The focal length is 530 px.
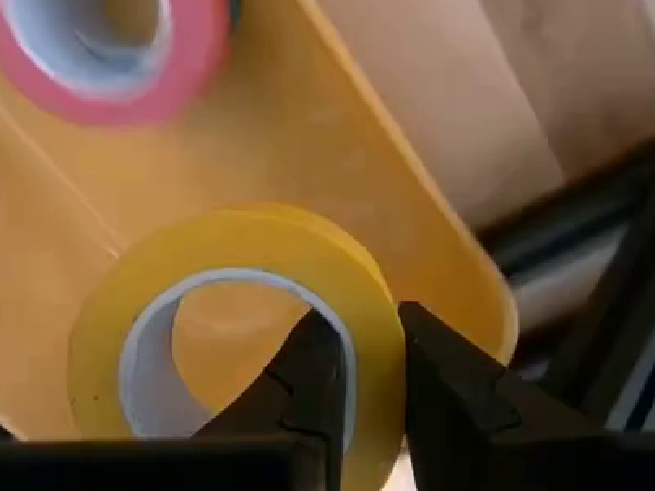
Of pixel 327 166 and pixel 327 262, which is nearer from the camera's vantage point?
pixel 327 262

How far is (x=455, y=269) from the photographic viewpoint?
0.177 metres

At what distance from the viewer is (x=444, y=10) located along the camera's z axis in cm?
19.2

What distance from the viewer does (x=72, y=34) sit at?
0.483 feet

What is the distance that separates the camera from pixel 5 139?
18.9cm

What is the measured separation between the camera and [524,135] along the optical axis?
8.35 inches

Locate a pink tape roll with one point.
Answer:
(95, 13)

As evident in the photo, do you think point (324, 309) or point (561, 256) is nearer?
point (324, 309)

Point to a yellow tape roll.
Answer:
(220, 288)

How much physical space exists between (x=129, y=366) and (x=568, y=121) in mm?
187

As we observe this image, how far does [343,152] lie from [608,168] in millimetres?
109

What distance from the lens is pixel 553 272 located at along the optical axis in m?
0.212

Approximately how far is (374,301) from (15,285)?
15.9 centimetres

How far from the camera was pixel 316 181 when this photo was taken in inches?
7.74

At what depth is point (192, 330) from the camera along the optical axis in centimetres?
23.4

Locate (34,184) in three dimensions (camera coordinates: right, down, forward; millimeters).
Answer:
(-113, -23, 200)

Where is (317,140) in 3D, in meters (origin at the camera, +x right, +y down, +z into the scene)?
(-0.004, -0.038, 0.190)

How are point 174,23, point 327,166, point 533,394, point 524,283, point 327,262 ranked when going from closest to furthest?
1. point 533,394
2. point 327,262
3. point 174,23
4. point 327,166
5. point 524,283

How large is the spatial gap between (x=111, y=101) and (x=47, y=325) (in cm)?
10.1
